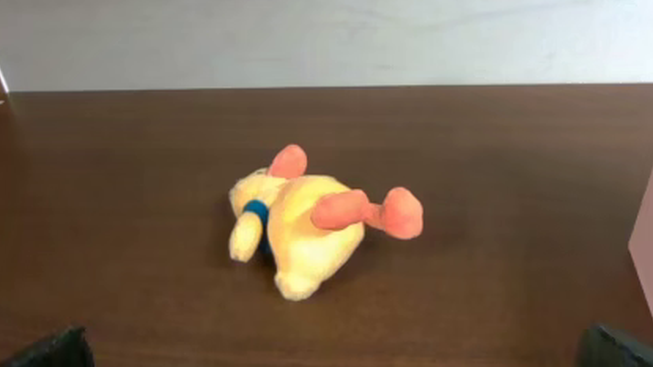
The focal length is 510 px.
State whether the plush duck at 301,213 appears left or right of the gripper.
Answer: The answer is left.
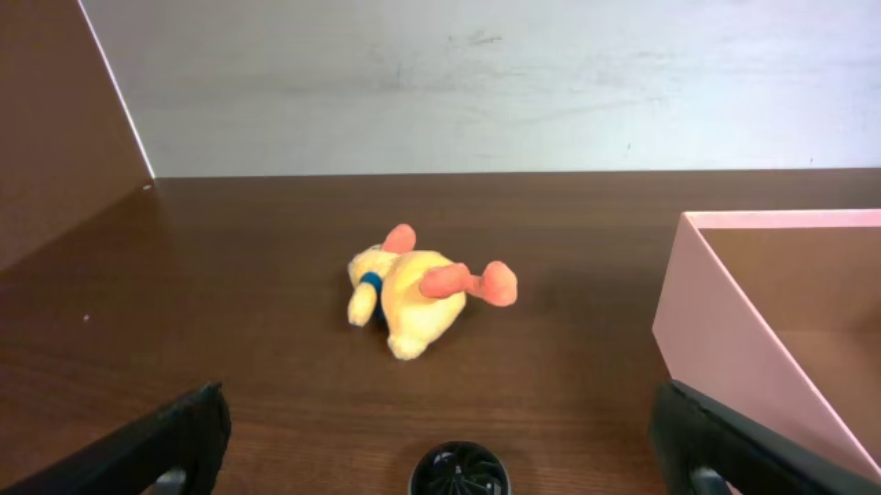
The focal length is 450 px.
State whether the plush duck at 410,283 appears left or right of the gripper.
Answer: The answer is left.
